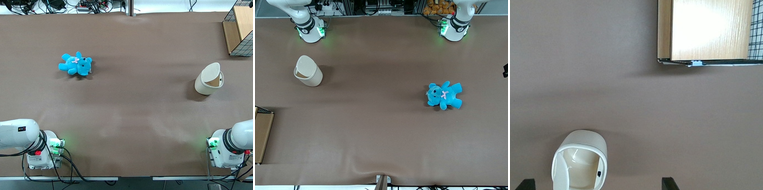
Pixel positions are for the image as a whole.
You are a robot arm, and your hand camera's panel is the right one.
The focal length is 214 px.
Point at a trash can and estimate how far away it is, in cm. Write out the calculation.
Position in the image: (587, 144)
Endpoints: (551, 170), (607, 170)
Apparent size = 607 - 551 = 56 px
True size ≈ 13.5 cm
Distance = focal length × true size / apparent size = 214 × 13.5 / 56 = 51.6 cm
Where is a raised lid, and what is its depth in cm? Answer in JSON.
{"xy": [561, 182], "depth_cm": 47.5}
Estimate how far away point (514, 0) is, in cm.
56.7
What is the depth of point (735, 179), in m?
0.662
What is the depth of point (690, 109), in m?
0.620
